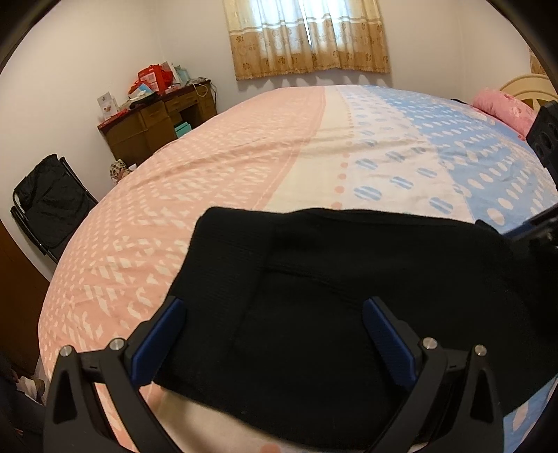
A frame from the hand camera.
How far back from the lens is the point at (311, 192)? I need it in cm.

20.8 centimetres

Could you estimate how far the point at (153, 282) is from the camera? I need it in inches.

5.5 inches

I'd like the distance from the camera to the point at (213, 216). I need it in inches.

5.5 inches

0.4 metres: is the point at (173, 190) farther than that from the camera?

nope

